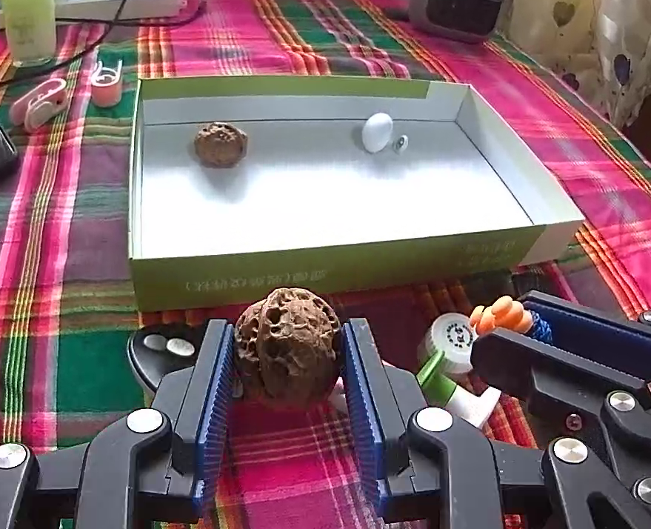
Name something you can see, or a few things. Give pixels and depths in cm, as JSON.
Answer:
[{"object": "green-and-white spool", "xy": [450, 355], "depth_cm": 18.4}, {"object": "black round fob", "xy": [161, 351], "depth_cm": 16.2}, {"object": "green-rimmed white box", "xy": [339, 266], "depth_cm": 19.7}, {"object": "brown walnut", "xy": [285, 355], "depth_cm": 10.8}]

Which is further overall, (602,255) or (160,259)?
(602,255)

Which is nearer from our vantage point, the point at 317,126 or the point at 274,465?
the point at 274,465

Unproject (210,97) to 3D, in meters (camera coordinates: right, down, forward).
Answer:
(-0.072, -0.105, 0.268)

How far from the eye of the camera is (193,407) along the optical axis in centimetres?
8.4

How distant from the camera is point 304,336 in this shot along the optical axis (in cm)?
10.9

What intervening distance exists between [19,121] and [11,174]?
0.05 metres

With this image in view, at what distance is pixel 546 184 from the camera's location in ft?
0.85

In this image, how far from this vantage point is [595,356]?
12.4cm

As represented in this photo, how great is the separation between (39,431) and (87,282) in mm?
74

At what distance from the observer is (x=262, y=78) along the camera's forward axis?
0.885ft

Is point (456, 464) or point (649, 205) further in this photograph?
point (649, 205)

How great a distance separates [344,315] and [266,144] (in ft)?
0.42

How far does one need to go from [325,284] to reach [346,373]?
9.7cm

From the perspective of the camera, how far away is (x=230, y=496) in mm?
148

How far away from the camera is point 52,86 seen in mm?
264

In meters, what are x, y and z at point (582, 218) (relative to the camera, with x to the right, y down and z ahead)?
(0.150, -0.023, 0.235)

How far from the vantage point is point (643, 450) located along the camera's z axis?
3.06 inches
